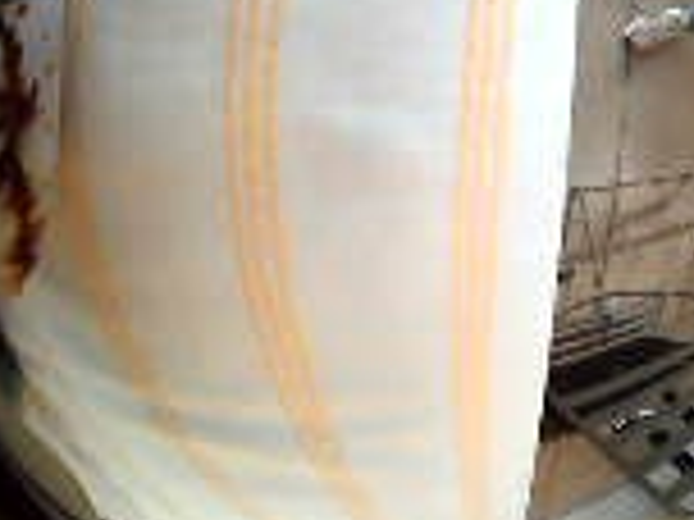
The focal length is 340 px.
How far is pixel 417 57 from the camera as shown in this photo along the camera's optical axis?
7.6 cm

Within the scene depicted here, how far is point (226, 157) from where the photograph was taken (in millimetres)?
92

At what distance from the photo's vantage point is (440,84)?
0.08 metres

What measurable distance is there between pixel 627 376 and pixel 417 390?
41.4 cm

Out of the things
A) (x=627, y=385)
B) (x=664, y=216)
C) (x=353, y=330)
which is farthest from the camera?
(x=664, y=216)

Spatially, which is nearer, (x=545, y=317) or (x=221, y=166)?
(x=221, y=166)

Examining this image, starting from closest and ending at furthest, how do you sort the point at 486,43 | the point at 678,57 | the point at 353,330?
the point at 486,43 → the point at 353,330 → the point at 678,57

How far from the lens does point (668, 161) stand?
31.77 inches

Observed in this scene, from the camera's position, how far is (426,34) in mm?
73

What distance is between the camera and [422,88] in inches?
3.15

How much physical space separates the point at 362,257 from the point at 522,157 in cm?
5.5

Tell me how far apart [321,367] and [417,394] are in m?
0.04

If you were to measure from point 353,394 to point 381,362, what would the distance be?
0.063 ft

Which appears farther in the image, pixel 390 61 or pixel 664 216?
pixel 664 216

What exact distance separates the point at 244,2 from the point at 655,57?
47.42 inches

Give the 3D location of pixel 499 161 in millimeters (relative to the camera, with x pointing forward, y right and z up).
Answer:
(90, 42, 26)

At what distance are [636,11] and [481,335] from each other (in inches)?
44.44

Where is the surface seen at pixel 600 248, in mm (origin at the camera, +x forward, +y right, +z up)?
(978, 818, -23)

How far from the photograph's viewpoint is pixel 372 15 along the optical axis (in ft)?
0.23

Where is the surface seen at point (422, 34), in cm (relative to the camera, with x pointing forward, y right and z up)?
(7.3, 1.5, 5.4)

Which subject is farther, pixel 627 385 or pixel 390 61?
pixel 627 385

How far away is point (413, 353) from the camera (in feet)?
0.41

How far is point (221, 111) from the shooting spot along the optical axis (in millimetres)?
86
